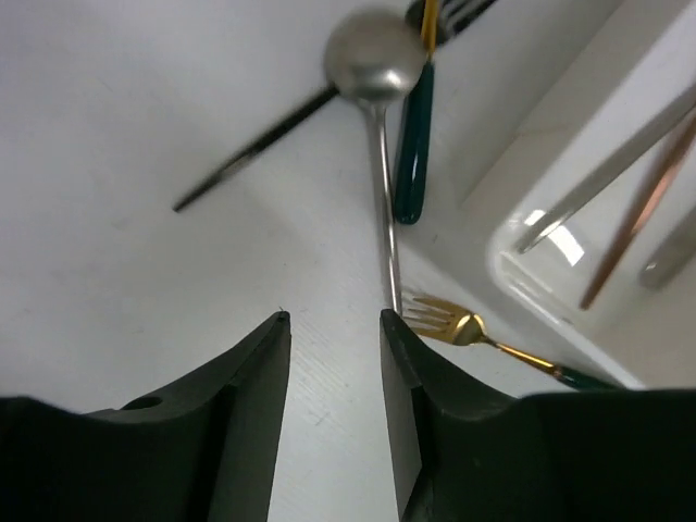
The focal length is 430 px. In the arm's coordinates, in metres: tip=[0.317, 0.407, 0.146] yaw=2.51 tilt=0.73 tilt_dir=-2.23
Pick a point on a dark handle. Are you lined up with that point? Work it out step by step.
Dark handle: at (414, 144)
Spot straight below the gripper: (336, 272)
Offset right in the picture ≈ 0.042 m
Offset up in the picture ≈ 0.069 m
Picture right, in the arm's axes = (cos(yaw), sin(yaw)) = (cos(2.51), sin(2.51)) = (-0.807, 0.590)
Picture up, in the arm's axes = (-sin(yaw), cos(yaw)) = (-0.590, -0.807)
Move = offset right × picture right + offset up × picture up = 0.042 × (-0.807, 0.590) + 0.069 × (-0.590, -0.807) = (-0.075, -0.031) m
New position = tip + move = (0.317, 0.407) + (-0.075, -0.031) = (0.242, 0.376) m
Length of the move = √((-0.075)² + (-0.031)²) = 0.081 m
Lined up (within 0.02 m)? 0.081 ≥ 0.02, so no
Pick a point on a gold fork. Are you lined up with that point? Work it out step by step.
Gold fork: at (455, 325)
Spot straight below the gripper: (336, 272)
Offset right in the picture ≈ 0.071 m
Offset up in the picture ≈ -0.034 m
Picture right, in the arm's axes = (cos(yaw), sin(yaw)) = (cos(2.51), sin(2.51)) = (-0.807, 0.590)
Picture up, in the arm's axes = (-sin(yaw), cos(yaw)) = (-0.590, -0.807)
Move = offset right × picture right + offset up × picture up = 0.071 × (-0.807, 0.590) + (-0.034) × (-0.590, -0.807) = (-0.037, 0.069) m
New position = tip + move = (0.317, 0.407) + (-0.037, 0.069) = (0.280, 0.476) m
Length of the move = √((-0.037)² + 0.069²) = 0.078 m
Lined up (within 0.02 m)? 0.078 ≥ 0.02, so no
